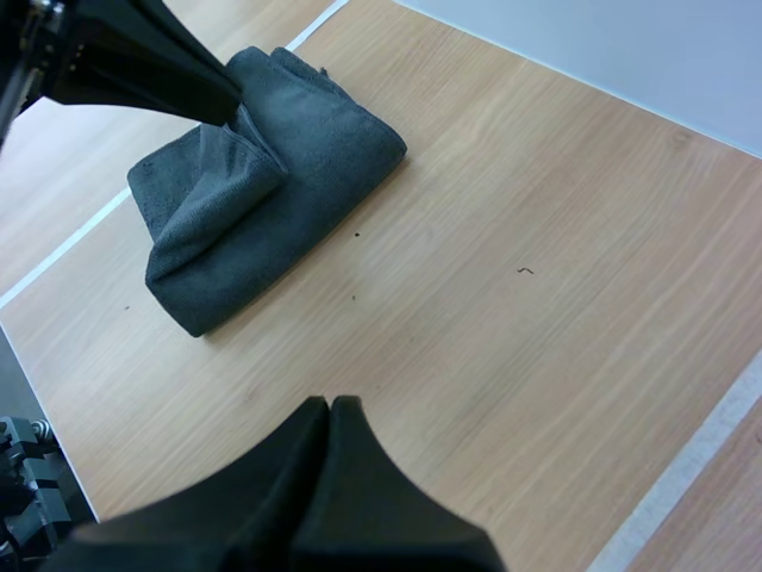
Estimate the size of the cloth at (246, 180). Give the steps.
Actual span ≈ 20.5 cm
Edges: (146, 280), (340, 87)
Span in the image = sqrt((340 - 146)^2 + (280 - 87)^2) = 274 px
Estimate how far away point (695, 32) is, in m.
0.332
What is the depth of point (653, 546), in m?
0.219
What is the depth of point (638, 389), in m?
0.248
